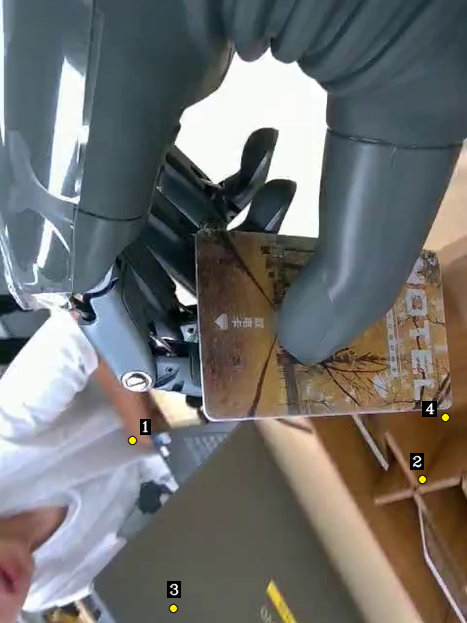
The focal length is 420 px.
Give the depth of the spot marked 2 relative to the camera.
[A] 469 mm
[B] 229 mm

[B]

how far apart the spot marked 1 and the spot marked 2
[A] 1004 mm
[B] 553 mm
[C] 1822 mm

[B]

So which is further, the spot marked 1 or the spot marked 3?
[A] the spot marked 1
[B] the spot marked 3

[A]

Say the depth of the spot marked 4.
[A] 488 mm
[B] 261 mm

[B]

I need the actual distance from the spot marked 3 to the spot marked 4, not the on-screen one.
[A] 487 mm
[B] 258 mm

[B]

